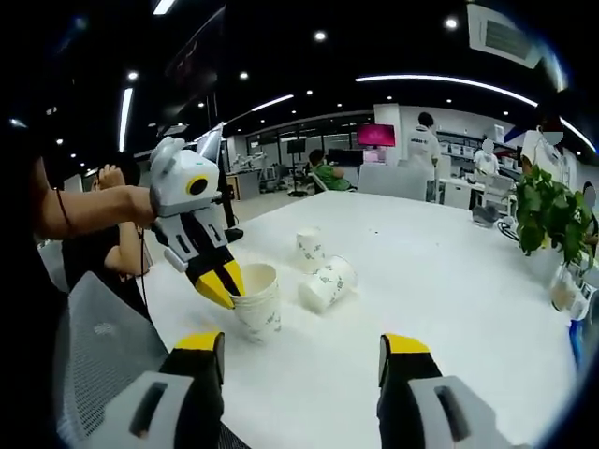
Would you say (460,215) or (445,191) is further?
(445,191)

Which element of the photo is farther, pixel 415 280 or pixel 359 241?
pixel 359 241

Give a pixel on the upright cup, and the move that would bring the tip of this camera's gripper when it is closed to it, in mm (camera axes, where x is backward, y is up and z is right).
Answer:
(310,248), offset (-276, 39, 9)

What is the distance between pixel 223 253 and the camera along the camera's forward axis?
0.731ft

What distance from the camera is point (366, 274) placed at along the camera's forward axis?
1.308 feet

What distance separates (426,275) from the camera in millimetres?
364

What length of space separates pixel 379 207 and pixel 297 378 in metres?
0.841

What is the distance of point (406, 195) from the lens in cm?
100.9

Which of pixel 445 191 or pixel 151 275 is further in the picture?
pixel 445 191

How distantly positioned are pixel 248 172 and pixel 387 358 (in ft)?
17.083

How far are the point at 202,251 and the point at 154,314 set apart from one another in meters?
0.252

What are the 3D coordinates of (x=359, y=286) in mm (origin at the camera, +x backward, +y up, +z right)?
(-362, -90, 115)

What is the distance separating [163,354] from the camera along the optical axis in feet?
0.757

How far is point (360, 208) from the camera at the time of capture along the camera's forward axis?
0.877 m

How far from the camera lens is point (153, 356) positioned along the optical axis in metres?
0.218

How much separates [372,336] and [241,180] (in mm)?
4978

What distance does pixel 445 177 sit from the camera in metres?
2.168

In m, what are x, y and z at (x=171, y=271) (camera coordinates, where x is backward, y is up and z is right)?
(-0.463, -0.088, -0.360)
